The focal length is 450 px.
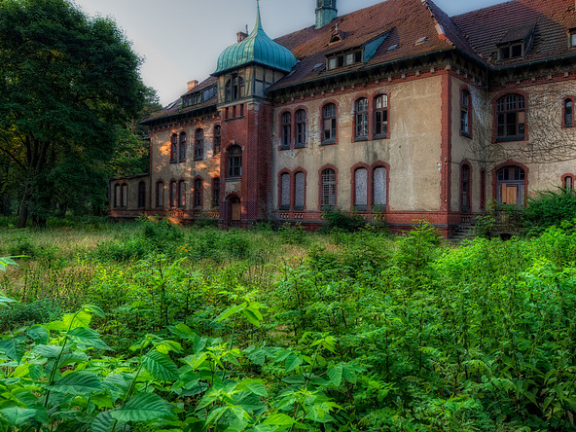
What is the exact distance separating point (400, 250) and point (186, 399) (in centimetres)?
450

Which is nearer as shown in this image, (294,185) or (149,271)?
(149,271)

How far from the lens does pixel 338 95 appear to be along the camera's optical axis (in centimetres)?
2337

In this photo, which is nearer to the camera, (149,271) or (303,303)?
(303,303)

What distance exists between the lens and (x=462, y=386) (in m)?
2.80

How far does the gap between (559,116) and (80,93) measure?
81.0 feet

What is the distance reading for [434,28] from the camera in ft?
66.4

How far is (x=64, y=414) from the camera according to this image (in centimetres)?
177

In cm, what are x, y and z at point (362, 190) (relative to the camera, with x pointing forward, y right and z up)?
(2235, 379, 131)

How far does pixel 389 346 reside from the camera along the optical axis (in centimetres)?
297

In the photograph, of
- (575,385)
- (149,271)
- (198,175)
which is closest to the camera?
(575,385)

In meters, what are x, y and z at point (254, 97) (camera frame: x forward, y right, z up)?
(26.10, -1.84, 6.81)

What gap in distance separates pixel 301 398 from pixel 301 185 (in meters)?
23.5

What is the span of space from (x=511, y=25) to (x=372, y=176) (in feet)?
33.9

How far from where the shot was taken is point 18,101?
24.0 metres

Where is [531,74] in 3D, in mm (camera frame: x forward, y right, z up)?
(19671, 11219, 6517)

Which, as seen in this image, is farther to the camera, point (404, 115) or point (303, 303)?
point (404, 115)

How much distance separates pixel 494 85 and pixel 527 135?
3.07 meters

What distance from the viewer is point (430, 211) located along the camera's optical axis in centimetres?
1957

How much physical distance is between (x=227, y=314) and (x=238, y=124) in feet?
84.9

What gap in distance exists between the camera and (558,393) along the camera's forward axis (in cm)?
286

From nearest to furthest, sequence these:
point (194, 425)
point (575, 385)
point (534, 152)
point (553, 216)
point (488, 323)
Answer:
point (194, 425) → point (575, 385) → point (488, 323) → point (553, 216) → point (534, 152)

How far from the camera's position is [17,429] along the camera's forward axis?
76.5 inches
